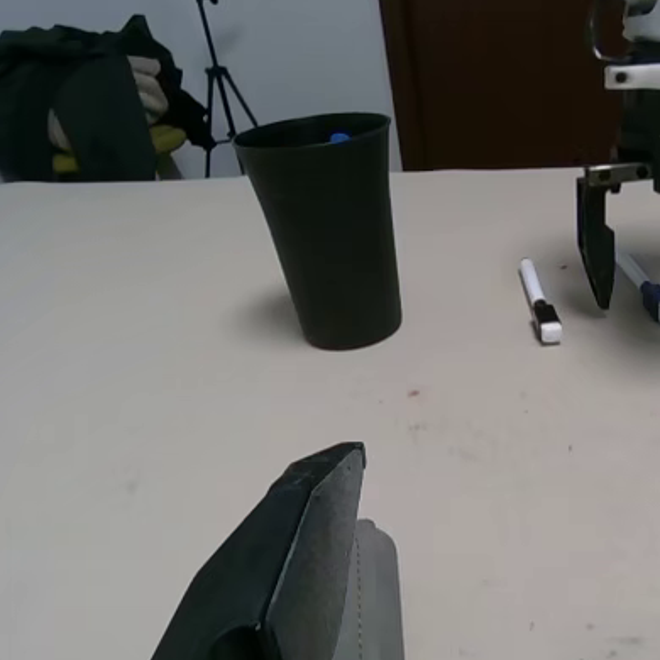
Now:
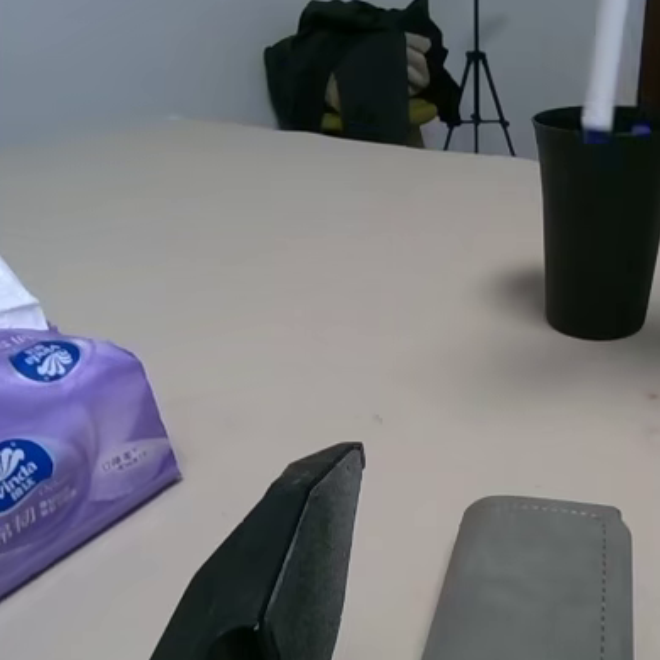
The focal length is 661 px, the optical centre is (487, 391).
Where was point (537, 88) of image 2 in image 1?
[296, 95]
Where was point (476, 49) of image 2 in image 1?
[215, 65]
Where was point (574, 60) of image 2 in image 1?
[320, 64]
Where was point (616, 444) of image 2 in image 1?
[383, 449]
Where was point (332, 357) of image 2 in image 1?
[73, 430]
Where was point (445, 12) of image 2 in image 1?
[172, 30]
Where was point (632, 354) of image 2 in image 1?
[391, 355]
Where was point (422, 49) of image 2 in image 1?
[151, 72]
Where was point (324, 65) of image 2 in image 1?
[37, 102]
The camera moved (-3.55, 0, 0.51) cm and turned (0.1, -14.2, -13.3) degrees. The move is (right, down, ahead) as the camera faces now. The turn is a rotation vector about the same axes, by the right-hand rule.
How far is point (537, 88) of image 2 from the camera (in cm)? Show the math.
In image 1: (296, 95)
Lens distortion: small
Without the rotation = (296, 95) rotated by (-0.1, 14.2, 13.3) degrees = (534, 88)
Parallax in x = 534 − 537 = -3 px, too small to triangulate
Estimated depth ≈ 211.4 cm
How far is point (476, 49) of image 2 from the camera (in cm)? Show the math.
In image 1: (215, 65)
Lens distortion: small
Without the rotation = (215, 65) rotated by (-0.1, 14.2, 13.3) degrees = (467, 51)
Parallax in x = 467 − 476 = -9 px, too small to triangulate
Estimated depth ≈ 207.6 cm
